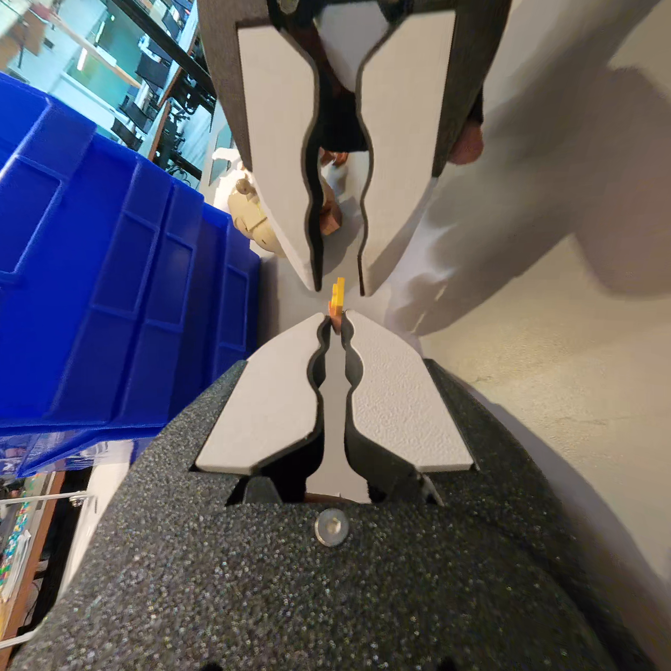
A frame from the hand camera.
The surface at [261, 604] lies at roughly 4.1 cm from the camera.
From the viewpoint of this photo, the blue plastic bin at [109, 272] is 17.3 cm away.
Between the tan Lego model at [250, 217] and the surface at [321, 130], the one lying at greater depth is the tan Lego model at [250, 217].
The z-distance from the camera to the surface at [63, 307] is 15.2 cm.
